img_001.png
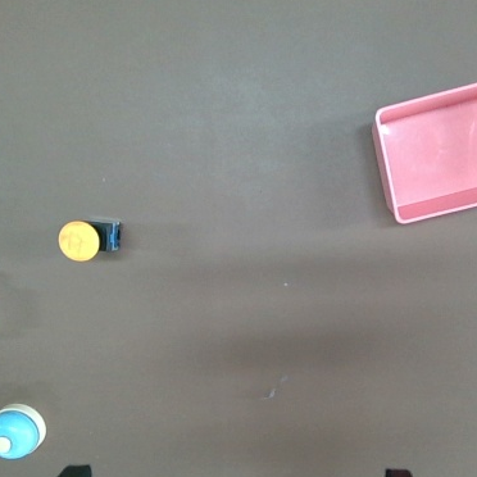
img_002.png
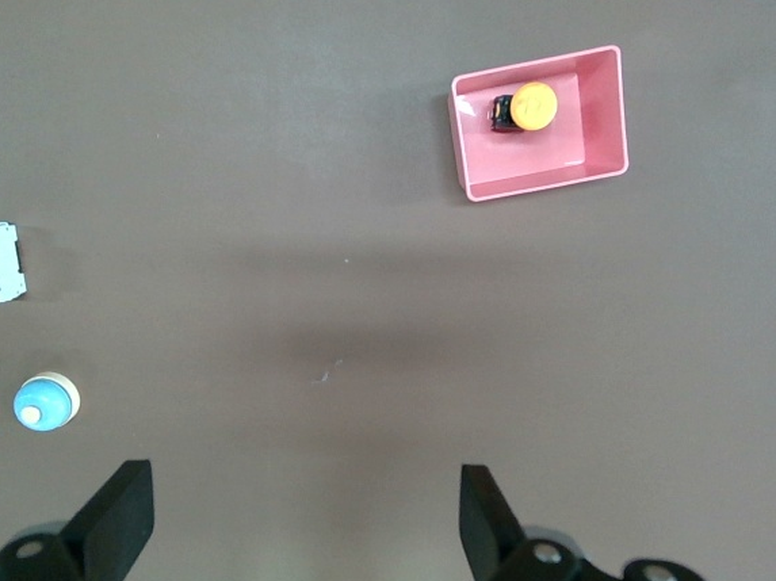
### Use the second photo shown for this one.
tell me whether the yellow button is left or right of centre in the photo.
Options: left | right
right

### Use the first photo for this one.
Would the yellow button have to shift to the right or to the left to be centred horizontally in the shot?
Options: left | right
right

